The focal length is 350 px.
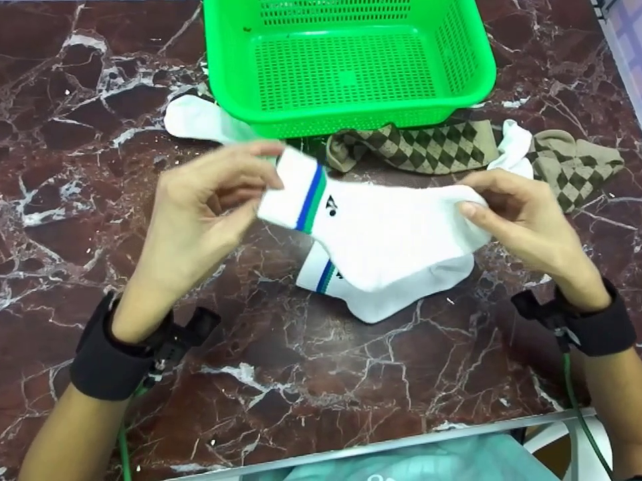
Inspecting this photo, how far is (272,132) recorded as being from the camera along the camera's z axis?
497mm

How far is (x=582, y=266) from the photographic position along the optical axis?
0.978ft

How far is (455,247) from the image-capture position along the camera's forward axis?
0.355 metres

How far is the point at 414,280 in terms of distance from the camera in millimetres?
454

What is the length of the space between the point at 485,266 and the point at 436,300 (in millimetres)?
90

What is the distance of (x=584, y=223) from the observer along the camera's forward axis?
1.624 feet

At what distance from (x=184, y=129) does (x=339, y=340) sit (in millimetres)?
362

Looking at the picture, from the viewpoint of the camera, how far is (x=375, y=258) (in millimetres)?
316

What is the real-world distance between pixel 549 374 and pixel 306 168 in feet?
1.358

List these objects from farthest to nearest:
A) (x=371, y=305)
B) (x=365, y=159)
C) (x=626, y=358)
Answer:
(x=365, y=159)
(x=371, y=305)
(x=626, y=358)

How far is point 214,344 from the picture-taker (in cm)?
44.8

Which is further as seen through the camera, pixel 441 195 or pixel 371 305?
pixel 371 305

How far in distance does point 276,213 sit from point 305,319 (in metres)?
0.219

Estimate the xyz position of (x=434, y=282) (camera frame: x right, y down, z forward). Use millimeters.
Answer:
(151, 55, 452)

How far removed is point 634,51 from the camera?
2.039ft

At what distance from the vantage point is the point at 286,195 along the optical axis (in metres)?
0.288

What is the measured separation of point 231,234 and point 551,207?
280 millimetres

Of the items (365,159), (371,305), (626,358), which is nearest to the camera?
(626,358)

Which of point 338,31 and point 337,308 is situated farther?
point 338,31

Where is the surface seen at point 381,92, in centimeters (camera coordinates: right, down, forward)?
(9.7, -23.7, 55.9)

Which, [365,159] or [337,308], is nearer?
[337,308]

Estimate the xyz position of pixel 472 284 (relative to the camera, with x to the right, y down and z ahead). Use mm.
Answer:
(211, 62, 468)

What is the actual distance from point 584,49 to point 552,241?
1.735 ft
